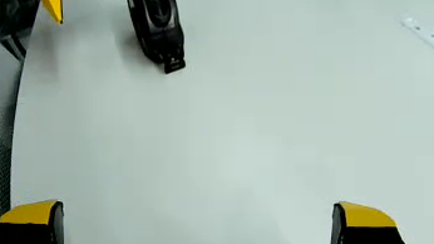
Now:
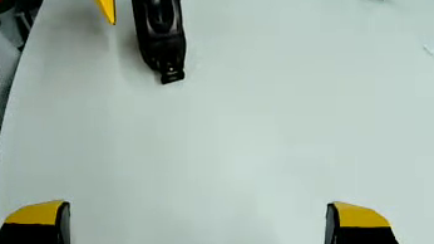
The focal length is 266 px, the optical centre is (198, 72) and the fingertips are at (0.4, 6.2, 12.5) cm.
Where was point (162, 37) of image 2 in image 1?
[161, 30]
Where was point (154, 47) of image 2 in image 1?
[155, 40]
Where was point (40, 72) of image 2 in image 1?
[45, 77]
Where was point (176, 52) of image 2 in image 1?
[175, 44]
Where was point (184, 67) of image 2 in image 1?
[184, 56]
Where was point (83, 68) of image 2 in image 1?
[85, 67]
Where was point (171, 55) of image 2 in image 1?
[171, 47]
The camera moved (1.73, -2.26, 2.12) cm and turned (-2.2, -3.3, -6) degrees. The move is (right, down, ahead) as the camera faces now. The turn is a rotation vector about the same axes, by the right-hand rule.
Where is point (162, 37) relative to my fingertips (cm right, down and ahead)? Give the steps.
Same point in image 1: (161, 30)
Lens distortion: small
Corrected for the turn = (161, 30) rotated by (2.2, 3.3, 6) degrees = (181, 17)
Disparity in y = 17 - 37 = -20 px
Pixels from centre = 17 - 72 = -55 px
Depth = (focal length * move down - pixels from centre * move ahead) / disparity = (266 * (-2.26) - (-55) * 2.12) / (-20) = (-601.16 - (-116.6)) / (-20) = -484.56 / (-20) = 24.2 cm
Right of the camera = (x - centre x) * depth / focal length = (162 - 198) * 24.2 / 266 = -3.3 cm
Down from the camera = (y - centre y) * depth / focal length = (37 - 72) * 24.2 / 266 = -3.2 cm
Offset = (right, down, depth) - fingertips = (-3.3, -3.2, 24.2) - (0.4, 6.2, 12.5) = (-3.7, -9.4, 11.7) cm
Would the fingertips close on that exact spot? no
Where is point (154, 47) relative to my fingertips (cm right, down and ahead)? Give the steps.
Same point in image 1: (155, 40)
Lens distortion: small
Corrected for the turn = (155, 40) rotated by (2.2, 3.3, 6) degrees = (174, 26)
Disparity in y = 26 - 47 = -21 px
Pixels from centre = 26 - 72 = -46 px
Depth = (focal length * move down - pixels from centre * move ahead) / disparity = (266 * (-2.26) - (-46) * 2.12) / (-21) = (-601.16 - (-97.52)) / (-21) = -503.64 / (-21) = 24.0 cm
Right of the camera = (x - centre x) * depth / focal length = (154 - 198) * 24.0 / 266 = -4.0 cm
Down from the camera = (y - centre y) * depth / focal length = (47 - 72) * 24.0 / 266 = -2.3 cm
Offset = (right, down, depth) - fingertips = (-4.0, -2.3, 24.0) - (0.4, 6.2, 12.5) = (-4.4, -8.5, 11.5) cm
Would the fingertips close on that exact spot? no
